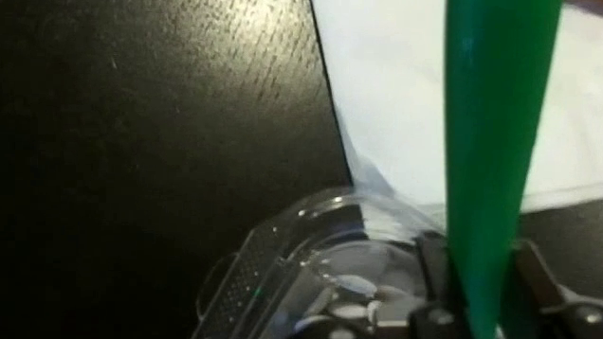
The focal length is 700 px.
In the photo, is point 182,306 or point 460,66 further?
point 182,306

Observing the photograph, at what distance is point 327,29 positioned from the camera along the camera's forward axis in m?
0.257

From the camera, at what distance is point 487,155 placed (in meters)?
0.132

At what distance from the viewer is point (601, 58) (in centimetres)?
25.9

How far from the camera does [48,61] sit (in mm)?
253

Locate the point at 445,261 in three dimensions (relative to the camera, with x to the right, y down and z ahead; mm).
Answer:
(32, 21, 152)

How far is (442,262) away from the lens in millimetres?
152

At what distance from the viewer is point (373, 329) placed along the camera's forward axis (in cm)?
13.3

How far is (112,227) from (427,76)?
12.3cm

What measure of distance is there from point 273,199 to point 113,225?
0.055m

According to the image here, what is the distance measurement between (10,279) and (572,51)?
0.707 feet

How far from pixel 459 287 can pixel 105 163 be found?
5.78 inches

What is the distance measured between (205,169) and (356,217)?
5.5 centimetres

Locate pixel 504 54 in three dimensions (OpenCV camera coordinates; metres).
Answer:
(0.034, -0.019, 0.115)

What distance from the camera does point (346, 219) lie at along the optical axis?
23.9 centimetres

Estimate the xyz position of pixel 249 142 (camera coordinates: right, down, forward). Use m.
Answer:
(-0.018, -0.009, 0.249)

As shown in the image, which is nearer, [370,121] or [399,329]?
[399,329]

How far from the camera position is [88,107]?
250 millimetres

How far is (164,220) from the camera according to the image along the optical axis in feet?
0.794

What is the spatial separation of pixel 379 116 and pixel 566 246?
0.082 meters

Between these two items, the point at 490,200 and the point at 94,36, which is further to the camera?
the point at 94,36
